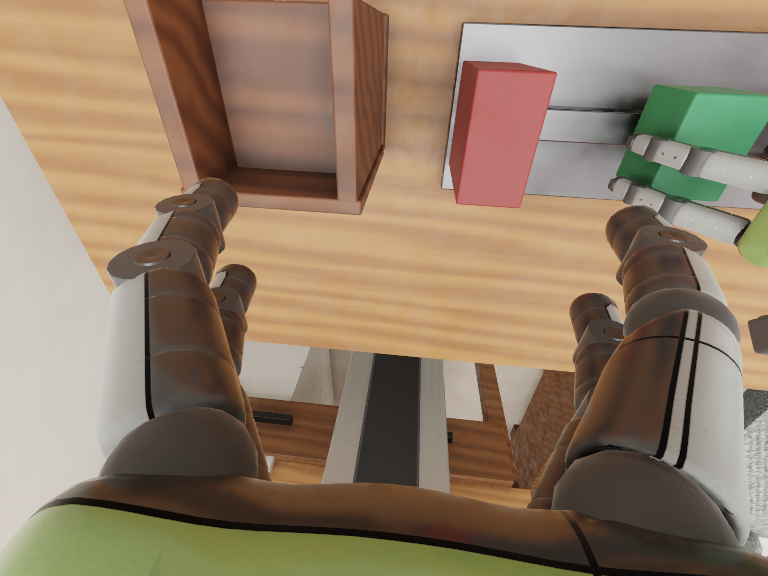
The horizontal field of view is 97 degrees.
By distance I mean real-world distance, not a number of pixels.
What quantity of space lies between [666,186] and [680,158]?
0.148ft

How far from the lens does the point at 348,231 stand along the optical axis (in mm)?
475

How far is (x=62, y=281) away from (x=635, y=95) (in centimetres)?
119.0

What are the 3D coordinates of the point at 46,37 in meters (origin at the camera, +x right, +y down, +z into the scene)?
(-0.368, -0.273, 0.373)

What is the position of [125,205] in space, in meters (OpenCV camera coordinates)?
(-0.366, -0.117, 0.486)

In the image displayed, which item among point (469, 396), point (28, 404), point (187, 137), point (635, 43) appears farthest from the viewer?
point (469, 396)

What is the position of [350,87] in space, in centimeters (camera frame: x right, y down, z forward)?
(-2.0, -12.3, 20.9)

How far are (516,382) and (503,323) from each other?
4.427 ft

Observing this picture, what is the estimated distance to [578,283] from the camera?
0.486 m

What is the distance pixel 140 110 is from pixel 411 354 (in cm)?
51.1

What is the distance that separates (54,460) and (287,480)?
588mm

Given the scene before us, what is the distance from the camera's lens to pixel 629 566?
0.030 metres

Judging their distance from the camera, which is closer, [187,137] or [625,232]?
[625,232]

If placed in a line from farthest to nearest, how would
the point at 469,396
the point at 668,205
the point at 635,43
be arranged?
the point at 469,396
the point at 635,43
the point at 668,205

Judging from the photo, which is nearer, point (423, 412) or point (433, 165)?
point (433, 165)

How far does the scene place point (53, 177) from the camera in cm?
47.1

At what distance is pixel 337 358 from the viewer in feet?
5.773

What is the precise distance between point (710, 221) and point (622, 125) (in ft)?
0.468

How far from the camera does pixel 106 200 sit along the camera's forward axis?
0.484 meters

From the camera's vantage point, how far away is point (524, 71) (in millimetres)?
238

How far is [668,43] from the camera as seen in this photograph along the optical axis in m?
0.313

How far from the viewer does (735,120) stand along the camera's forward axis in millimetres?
258

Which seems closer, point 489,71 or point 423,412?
point 489,71
